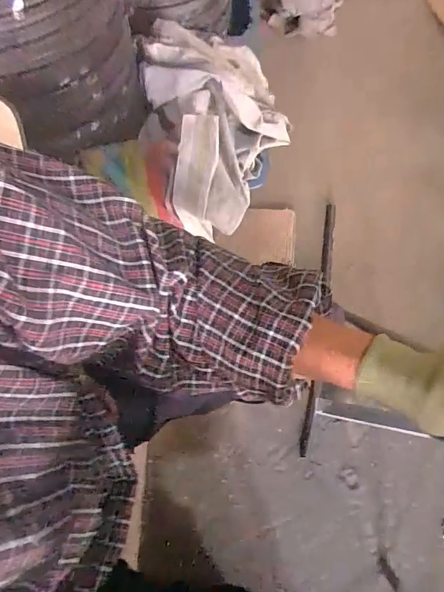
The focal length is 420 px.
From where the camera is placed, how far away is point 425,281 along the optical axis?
113.3 cm

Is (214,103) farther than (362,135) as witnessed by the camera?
No

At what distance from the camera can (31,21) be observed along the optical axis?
0.625 m

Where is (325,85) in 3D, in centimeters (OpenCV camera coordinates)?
(38.3, -77.0, 145.7)

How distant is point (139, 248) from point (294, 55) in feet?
4.356

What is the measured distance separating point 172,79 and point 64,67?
0.776 ft

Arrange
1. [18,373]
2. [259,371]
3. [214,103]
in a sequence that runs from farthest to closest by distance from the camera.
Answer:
[214,103] > [259,371] > [18,373]

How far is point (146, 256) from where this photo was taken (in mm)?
333

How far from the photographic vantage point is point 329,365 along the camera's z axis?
1.040 feet

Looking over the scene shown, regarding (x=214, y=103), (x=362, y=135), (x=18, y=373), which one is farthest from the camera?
(x=362, y=135)

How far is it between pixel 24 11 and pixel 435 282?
1076 millimetres

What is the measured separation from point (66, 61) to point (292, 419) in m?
0.744

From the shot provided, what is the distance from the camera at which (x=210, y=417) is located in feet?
2.829

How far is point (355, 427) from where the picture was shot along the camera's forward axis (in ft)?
2.714

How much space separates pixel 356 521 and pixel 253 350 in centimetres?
62.4

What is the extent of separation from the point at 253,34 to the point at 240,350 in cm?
132.5

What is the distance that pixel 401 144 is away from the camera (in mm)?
1381

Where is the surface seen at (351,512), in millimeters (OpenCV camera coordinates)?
(244, 399, 774)

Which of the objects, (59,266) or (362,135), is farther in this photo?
(362,135)

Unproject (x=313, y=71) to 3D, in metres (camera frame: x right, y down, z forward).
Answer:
(0.324, -0.786, 1.399)

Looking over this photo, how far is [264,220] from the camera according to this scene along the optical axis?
1059 millimetres

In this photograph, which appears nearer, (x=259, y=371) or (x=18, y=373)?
(x=18, y=373)

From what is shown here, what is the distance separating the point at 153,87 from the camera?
2.943 ft
